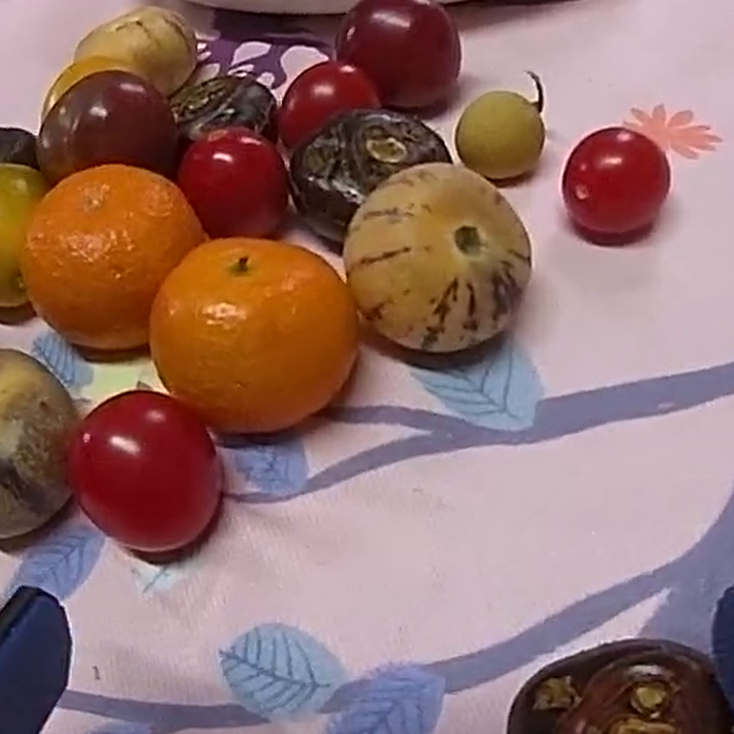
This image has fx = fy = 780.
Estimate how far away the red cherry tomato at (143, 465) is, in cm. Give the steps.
Real size ~ 3.2 cm
Opposite edges: (108, 401), (187, 545)
Size in pixels = sqrt((187 - 108)**2 + (545 - 401)**2) = 164 px
Distance = focal length * real size / size in pixels = 780 * 3.2 / 164 = 15.2 cm
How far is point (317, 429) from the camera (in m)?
0.170
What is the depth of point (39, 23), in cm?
32.9
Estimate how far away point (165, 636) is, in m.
0.141
